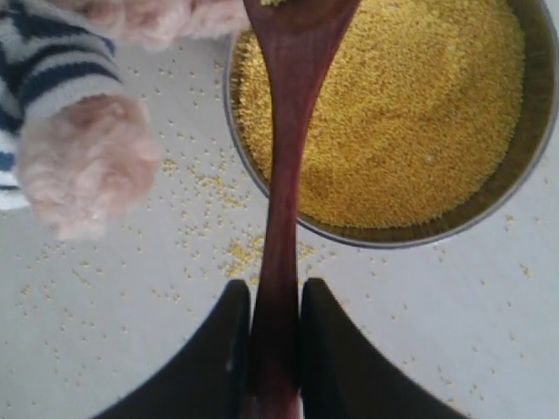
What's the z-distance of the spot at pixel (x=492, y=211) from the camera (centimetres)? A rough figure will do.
The camera is 19 cm from the spot at pixel (x=492, y=211).
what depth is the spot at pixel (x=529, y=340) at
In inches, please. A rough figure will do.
Estimated at 10 in.
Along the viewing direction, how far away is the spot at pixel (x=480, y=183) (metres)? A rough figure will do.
The camera is 0.21 m from the spot at pixel (x=480, y=183).
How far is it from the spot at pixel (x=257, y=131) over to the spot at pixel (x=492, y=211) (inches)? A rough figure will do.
About 4 in, straight-line.
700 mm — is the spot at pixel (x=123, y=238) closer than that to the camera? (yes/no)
yes
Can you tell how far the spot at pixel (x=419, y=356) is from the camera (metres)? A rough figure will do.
0.26 m from the camera.
